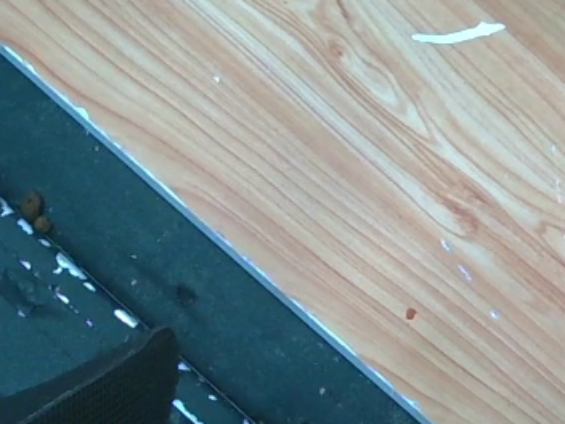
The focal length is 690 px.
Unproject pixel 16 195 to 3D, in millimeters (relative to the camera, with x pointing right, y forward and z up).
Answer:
(-84, 241, 5)

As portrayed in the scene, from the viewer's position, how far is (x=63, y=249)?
0.235 metres

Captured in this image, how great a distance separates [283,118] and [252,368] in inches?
3.24

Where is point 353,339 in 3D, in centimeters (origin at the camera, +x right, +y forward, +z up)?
(2.2, 21.1, -3.9)

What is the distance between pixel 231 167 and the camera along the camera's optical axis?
0.227 meters

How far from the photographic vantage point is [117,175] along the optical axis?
23.7 cm

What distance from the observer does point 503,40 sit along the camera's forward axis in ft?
0.790

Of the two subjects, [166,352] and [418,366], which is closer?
[166,352]

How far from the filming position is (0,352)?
21.1cm

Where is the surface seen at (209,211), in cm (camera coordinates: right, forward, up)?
(-2.2, 22.4, 0.0)

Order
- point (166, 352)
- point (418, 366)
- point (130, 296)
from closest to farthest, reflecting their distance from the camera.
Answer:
point (166, 352), point (418, 366), point (130, 296)

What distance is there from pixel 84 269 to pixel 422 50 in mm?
134

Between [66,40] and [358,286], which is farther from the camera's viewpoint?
[66,40]

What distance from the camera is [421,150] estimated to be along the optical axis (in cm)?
22.9

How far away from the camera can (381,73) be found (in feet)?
0.777

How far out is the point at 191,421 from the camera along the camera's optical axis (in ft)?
0.672

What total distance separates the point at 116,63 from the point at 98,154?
0.030 meters

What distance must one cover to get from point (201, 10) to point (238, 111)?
0.038 meters

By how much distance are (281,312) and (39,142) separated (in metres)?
0.099

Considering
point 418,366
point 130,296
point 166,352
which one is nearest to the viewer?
point 166,352

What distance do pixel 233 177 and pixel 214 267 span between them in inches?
1.15

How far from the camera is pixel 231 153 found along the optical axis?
0.228 m
